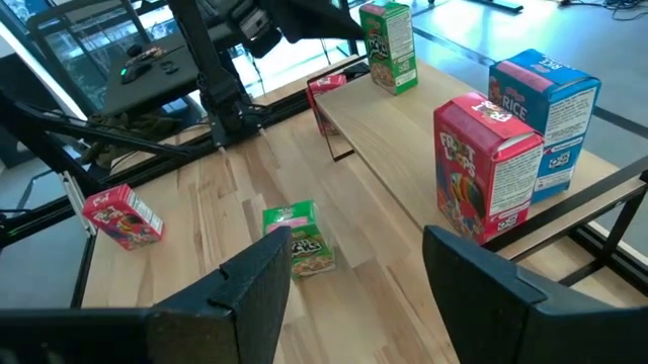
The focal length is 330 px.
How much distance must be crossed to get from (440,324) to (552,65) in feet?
1.01

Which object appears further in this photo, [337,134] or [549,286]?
[337,134]

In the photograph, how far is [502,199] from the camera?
239mm

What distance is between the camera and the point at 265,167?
0.72 m

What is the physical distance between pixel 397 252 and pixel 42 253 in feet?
2.50

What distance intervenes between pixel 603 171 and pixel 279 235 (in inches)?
13.98

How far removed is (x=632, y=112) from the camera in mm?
1721

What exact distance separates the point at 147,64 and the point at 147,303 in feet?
3.28

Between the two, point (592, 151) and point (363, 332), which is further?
point (592, 151)

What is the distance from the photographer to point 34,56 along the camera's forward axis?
8.722 feet

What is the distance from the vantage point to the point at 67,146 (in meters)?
0.75

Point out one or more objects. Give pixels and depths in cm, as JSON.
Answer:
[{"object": "red cereal box", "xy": [486, 167], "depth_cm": 22.1}]

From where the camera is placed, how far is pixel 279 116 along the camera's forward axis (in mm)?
833

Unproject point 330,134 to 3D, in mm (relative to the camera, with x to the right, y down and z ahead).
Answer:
(2, -108, 739)

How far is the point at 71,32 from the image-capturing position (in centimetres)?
153.7

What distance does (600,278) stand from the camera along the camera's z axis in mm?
391

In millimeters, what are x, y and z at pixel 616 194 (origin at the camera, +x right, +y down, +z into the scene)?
(244, 10, 276)

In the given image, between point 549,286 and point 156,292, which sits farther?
point 156,292
